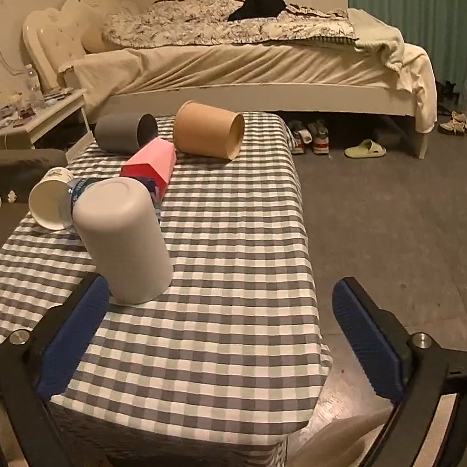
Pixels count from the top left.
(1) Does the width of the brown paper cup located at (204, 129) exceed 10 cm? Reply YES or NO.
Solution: NO
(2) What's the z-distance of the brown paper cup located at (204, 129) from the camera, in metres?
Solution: About 0.418 m
